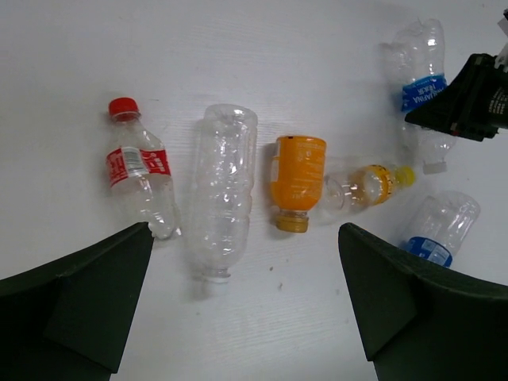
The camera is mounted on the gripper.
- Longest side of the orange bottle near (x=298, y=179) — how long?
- about 4.5 inches
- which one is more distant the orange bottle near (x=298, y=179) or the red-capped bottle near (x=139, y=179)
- the orange bottle
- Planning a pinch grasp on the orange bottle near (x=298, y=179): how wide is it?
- about 2.5 inches
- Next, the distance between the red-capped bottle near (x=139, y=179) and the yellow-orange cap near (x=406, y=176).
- about 14.1 inches
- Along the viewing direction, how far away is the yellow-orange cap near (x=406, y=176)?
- about 17.4 inches
